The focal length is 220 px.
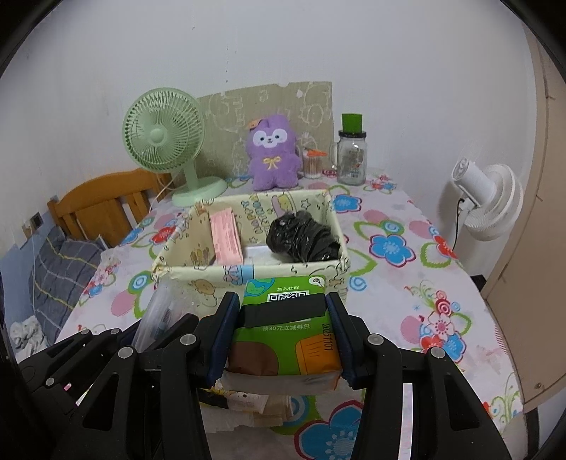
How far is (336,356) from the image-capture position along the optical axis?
0.081 m

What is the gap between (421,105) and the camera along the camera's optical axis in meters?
0.492

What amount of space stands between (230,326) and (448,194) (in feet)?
3.016

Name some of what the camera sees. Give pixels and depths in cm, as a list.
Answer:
- green tissue pack (284, 340): 9.1 cm

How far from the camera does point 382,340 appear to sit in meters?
0.073

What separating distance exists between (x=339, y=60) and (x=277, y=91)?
0.209 meters

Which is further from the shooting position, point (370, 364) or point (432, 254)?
point (432, 254)

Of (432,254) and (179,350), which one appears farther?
(432,254)

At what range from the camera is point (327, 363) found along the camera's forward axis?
7.8 centimetres

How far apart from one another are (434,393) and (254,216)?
0.302 metres

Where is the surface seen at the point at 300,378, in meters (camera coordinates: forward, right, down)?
(0.077, 0.008, 0.056)

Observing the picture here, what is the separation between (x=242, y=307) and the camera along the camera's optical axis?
114 millimetres

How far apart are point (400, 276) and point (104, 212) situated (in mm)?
1088

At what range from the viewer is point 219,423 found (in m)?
0.145

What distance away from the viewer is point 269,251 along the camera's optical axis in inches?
12.16

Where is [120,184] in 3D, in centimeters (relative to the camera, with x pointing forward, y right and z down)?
(66.3, -63.2, -22.9)

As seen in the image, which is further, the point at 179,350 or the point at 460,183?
the point at 460,183

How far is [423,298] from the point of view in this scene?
241 millimetres
